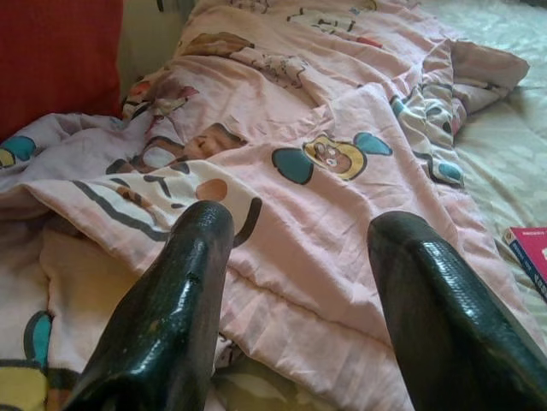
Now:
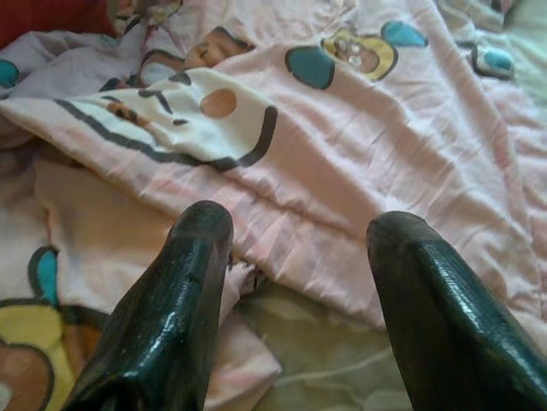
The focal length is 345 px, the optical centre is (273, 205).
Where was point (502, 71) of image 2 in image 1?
[453, 180]
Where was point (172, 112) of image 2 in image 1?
[171, 196]
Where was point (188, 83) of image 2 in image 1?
[187, 172]
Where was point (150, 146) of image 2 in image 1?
[149, 226]
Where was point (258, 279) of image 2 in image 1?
[234, 354]
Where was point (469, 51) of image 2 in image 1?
[426, 162]
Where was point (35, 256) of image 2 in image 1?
[32, 320]
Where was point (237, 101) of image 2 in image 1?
[227, 190]
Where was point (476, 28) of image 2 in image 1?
[431, 144]
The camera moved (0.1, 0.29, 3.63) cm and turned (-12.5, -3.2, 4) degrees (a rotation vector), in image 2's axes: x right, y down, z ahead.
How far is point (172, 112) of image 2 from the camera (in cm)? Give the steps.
Match in image 1: (171, 196)
Lens distortion: small
Corrected for the turn = (171, 196) rotated by (12.5, 3.2, -4) degrees = (186, 126)
Shift in x = 186 - 172 = 14 px
Pixels from centre = 186 - 273 = -87 px
Depth = (focal length * move right - pixels from centre * move ahead) / shift = (345 * 0.1 - (-87) * 3.63) / 14 = (34.5 - (-315.81)) / 14 = 350.31 / 14 = 25.0 cm
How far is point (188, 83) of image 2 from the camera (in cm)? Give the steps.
Match in image 1: (187, 172)
Lens distortion: small
Corrected for the turn = (187, 172) rotated by (12.5, 3.2, -4) degrees = (199, 100)
Shift in y = 100 - 83 = 17 px
Pixels from centre = 100 - 205 = -105 px
Depth = (focal length * move down - pixels from centre * move ahead) / shift = (345 * 0.29 - (-105) * 3.63) / 17 = (100.05 - (-381.15)) / 17 = 481.2 / 17 = 28.3 cm
